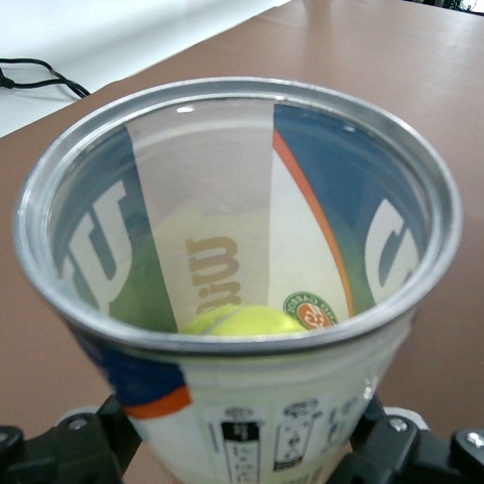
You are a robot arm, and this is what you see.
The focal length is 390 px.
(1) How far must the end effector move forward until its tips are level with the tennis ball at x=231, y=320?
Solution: 1.4 cm.
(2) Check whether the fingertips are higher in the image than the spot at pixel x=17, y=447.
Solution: Yes.
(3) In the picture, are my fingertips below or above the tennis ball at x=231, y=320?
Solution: Below.
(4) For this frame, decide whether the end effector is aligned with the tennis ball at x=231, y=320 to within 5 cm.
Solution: Yes.
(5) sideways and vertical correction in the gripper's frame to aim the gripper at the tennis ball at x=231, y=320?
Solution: Left by 0.9 cm; up by 2.8 cm.
